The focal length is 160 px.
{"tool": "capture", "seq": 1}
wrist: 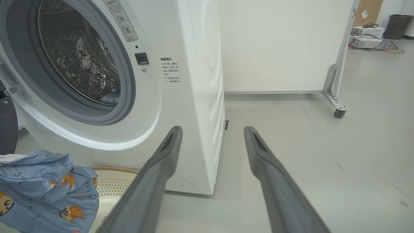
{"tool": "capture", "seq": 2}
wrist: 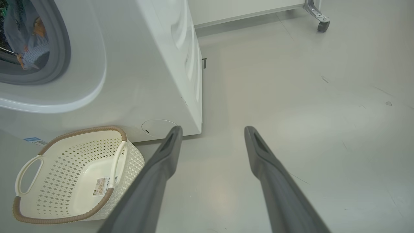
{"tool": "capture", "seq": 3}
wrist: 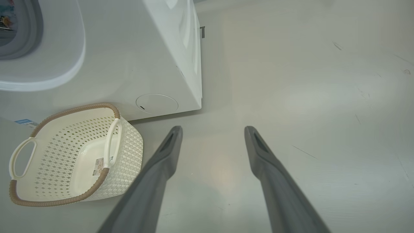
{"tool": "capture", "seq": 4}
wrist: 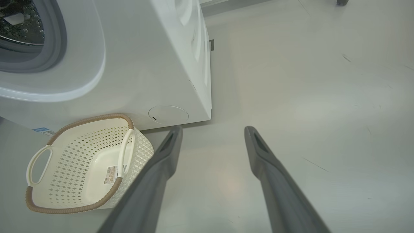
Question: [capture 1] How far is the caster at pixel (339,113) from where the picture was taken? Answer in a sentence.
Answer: I'd say 79.7cm.

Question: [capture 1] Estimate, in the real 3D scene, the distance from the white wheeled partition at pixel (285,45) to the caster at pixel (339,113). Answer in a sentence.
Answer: My estimate is 45.3cm.

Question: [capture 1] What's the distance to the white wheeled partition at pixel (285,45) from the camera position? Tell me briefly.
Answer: Close to 81.8cm.

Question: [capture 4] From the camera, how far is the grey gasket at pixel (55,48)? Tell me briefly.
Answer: 26.7cm, roughly.

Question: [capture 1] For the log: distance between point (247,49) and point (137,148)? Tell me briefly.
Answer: Just about 74.3cm.

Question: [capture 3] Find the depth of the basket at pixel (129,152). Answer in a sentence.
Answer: I'd estimate 38.6cm.

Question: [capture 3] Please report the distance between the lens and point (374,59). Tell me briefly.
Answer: 45.2cm.

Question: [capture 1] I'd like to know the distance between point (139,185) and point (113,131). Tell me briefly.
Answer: Close to 43.5cm.

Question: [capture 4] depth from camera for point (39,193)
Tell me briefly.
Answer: Roughly 37.3cm.

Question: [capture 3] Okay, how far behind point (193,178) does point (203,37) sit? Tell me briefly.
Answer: 27.3cm, approximately.

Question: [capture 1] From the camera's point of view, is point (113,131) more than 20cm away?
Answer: yes

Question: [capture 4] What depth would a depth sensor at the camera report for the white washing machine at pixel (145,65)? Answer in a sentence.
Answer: Its depth is about 28.8cm.

